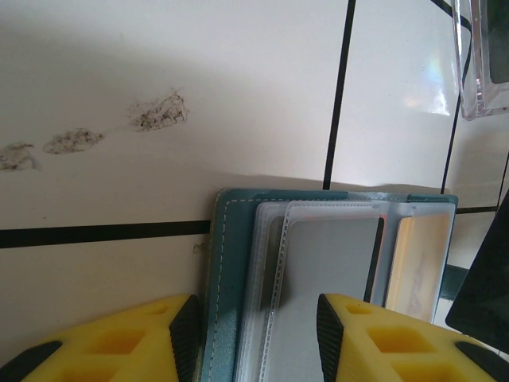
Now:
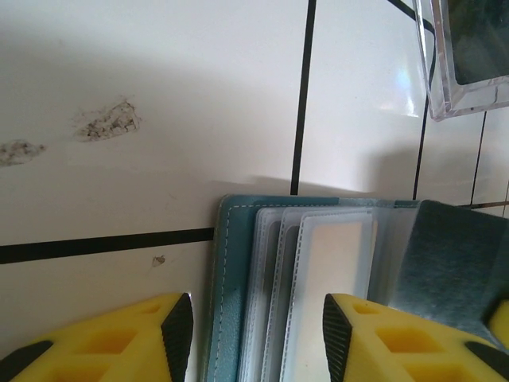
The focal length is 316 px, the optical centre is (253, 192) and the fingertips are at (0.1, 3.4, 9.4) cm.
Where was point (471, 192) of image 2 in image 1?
[498, 193]
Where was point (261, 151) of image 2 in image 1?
[296, 147]
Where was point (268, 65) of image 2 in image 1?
[307, 63]
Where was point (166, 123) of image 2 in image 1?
[211, 116]
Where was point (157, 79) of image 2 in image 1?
[205, 73]
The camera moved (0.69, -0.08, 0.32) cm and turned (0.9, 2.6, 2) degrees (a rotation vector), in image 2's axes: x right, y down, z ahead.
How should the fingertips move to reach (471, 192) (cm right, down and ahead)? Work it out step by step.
Match in image 1: (498, 193)
Lens distortion: small
With the camera's turn undone = (498, 193) rotated by (-0.9, -2.6, -2) degrees = (476, 190)
Parallax in x = 476 - 471 = 5 px, too small to triangulate
Estimated depth ~ 24.0 cm
Right of the camera ~ 16.8 cm
Down from the camera ~ -0.1 cm
From the fingertips = (right, down, depth) - fingertips = (16.8, -0.1, 24.0) - (0.1, 3.4, 9.4) = (16.7, -3.5, 14.6) cm
If I closed now, would that point be between the fingertips? no
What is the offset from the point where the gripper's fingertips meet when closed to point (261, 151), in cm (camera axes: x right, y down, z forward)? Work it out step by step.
Match in image 1: (296, 147)
Lens distortion: small
With the camera's turn undone = (296, 147) rotated by (-0.9, -2.6, -2) degrees = (280, 151)
Parallax in x = 280 - 261 = 19 px
Pixels from centre = 280 - 253 = 27 px
Depth = (focal length * move right - pixels from centre * move ahead) / parallax = (316 * 0.69 - 27 * 0.32) / 19 = (218.04 - 8.64) / 19 = 209.4 / 19 = 11.0 cm
Right of the camera = (x - centre x) * depth / focal length = (261 - 253) * 11.0 / 316 = 0.3 cm
Down from the camera = (y - centre y) * depth / focal length = (151 - 192) * 11.0 / 316 = -1.4 cm
From the fingertips = (right, down, depth) - fingertips = (0.3, -1.4, 11.0) - (0.1, 3.4, 9.4) = (0.2, -4.8, 1.6) cm
If I closed now, would that point be between the fingertips? no
